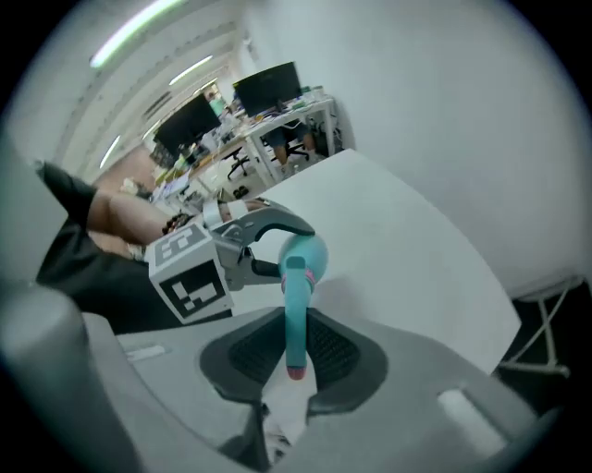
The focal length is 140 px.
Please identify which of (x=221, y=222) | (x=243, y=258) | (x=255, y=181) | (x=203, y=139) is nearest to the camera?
(x=221, y=222)

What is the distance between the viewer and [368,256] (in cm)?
29.6

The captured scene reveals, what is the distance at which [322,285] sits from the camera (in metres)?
0.296

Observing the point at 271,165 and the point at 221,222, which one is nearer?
the point at 221,222

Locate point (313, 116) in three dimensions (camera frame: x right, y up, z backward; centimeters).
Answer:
(18.0, 143.2, -134.9)

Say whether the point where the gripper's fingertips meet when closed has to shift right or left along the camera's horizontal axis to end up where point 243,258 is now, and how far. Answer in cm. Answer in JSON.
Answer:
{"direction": "left", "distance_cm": 6.3}

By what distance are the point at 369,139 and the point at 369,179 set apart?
1.172 meters

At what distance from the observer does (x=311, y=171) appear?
49.3 cm

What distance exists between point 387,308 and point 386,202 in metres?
0.273

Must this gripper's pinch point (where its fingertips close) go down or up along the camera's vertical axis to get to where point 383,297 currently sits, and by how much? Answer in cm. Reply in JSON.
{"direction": "down", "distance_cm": 7.0}

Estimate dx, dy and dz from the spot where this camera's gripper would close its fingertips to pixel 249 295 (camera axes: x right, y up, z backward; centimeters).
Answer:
(-11.9, -9.8, -22.7)

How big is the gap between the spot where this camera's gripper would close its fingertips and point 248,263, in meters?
0.098

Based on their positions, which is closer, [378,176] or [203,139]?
[378,176]

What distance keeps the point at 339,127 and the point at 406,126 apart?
35.47 inches

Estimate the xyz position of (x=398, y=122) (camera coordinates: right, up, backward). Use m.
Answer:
(0.745, 0.854, -0.723)

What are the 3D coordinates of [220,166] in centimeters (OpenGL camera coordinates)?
(-175.5, 159.7, -273.0)

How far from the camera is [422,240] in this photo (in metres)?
0.271

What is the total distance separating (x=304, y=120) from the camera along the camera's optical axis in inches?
55.37

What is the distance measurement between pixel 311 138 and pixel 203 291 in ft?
6.424

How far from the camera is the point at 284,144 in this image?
151.9cm

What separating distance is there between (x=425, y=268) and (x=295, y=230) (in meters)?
0.300

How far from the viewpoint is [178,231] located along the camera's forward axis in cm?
12.7

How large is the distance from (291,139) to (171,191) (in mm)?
1519

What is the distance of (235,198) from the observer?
196.8 cm

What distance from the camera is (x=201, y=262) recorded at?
0.358 ft

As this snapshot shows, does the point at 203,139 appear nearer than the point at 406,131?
No

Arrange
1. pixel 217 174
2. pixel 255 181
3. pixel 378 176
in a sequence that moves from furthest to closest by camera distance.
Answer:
pixel 217 174, pixel 255 181, pixel 378 176
